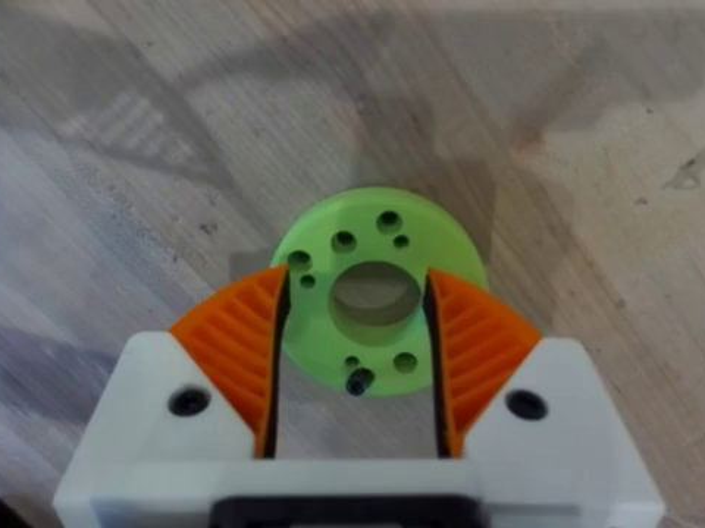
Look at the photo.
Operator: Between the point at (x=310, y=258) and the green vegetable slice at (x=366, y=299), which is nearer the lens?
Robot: The point at (x=310, y=258).
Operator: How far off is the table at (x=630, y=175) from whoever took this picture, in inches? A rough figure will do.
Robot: 8 in.
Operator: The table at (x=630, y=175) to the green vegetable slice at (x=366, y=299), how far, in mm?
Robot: 116 mm.
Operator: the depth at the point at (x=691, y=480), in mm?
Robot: 259 mm.
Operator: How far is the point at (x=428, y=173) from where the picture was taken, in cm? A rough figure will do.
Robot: 21 cm.
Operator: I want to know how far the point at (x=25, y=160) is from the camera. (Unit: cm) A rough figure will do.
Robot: 22 cm.
